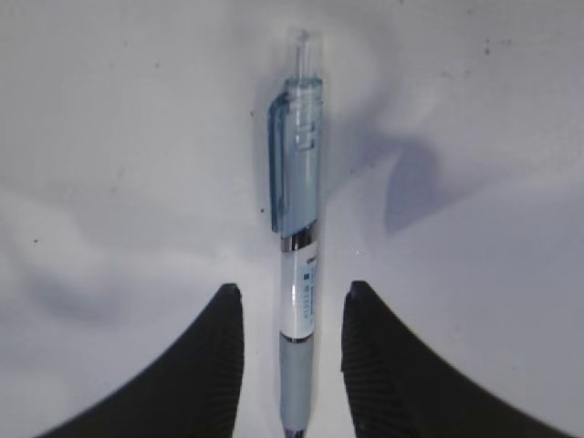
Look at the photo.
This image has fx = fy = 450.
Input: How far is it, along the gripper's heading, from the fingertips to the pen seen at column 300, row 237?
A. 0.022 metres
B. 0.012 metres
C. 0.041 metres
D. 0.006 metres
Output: A. 0.022 metres
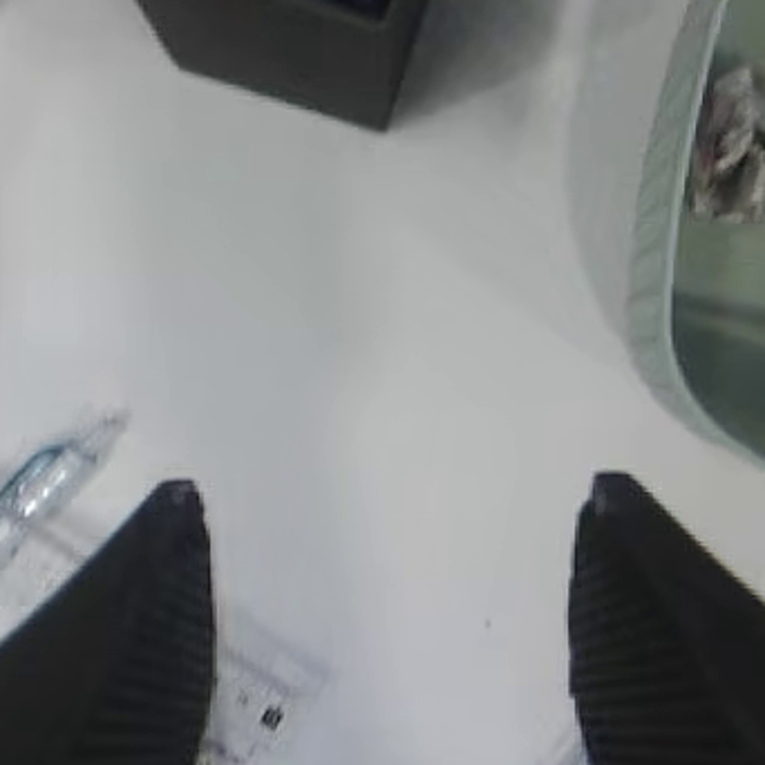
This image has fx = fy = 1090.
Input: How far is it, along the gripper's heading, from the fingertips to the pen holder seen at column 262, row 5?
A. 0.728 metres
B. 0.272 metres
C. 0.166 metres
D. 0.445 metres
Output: C. 0.166 metres
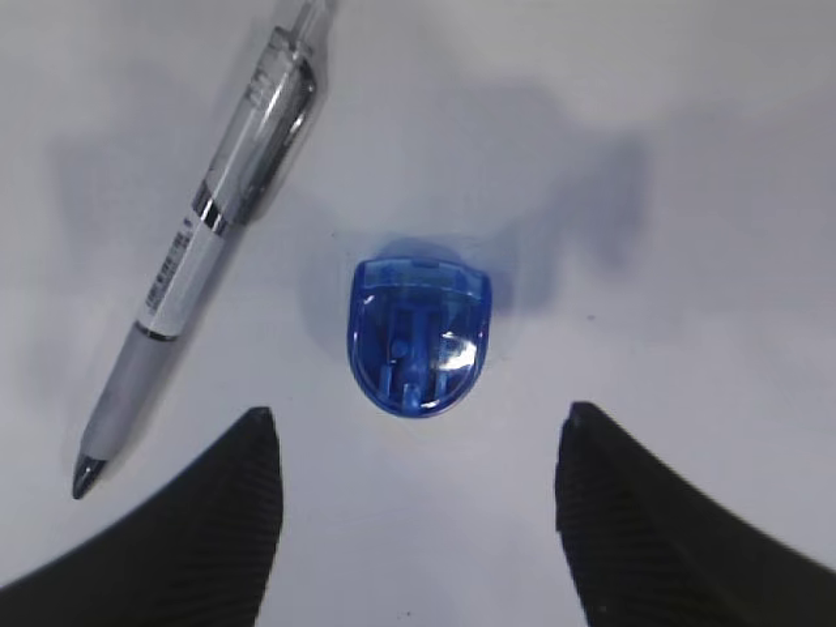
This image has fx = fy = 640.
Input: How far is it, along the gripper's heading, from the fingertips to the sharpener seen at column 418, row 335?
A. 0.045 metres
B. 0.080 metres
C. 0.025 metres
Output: A. 0.045 metres
